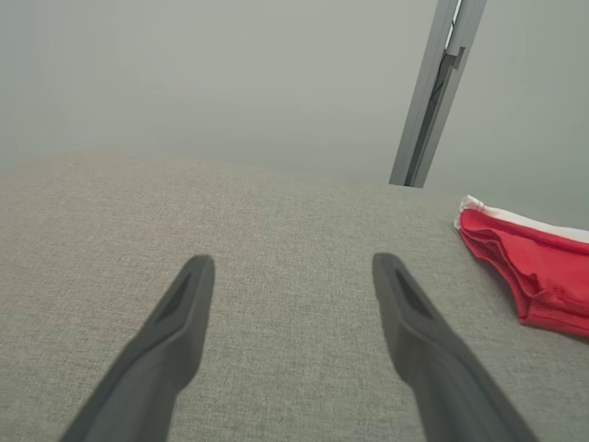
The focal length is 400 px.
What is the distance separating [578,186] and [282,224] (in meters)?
0.687

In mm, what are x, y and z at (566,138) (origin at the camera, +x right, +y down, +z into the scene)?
(489, -149, 704)

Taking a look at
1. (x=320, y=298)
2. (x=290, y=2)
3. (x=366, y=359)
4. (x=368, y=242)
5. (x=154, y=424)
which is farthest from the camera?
(x=290, y=2)

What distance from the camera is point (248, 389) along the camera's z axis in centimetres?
20.2

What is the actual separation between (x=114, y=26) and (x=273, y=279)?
0.619m

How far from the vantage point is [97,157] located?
0.459 meters

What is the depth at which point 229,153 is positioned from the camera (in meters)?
0.775

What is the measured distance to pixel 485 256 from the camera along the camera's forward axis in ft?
1.034

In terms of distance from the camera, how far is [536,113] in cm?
69.2

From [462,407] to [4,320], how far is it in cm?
25.7

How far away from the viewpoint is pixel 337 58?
0.675 meters

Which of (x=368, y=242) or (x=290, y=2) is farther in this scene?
(x=290, y=2)

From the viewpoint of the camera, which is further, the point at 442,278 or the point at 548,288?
the point at 442,278

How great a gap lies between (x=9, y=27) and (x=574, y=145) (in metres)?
1.024

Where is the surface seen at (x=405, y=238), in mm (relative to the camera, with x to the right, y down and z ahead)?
(97, 16, 345)

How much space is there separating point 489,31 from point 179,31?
1.670 feet

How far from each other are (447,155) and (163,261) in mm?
622

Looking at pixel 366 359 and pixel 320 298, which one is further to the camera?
pixel 320 298

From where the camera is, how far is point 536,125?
70.1 centimetres

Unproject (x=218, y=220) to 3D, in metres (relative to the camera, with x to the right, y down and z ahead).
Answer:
(-0.065, 0.000, 0.337)

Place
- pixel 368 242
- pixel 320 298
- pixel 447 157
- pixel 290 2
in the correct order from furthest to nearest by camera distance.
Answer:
pixel 447 157
pixel 290 2
pixel 368 242
pixel 320 298

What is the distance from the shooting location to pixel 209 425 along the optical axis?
0.185m

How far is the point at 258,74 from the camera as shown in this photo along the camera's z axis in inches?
27.55
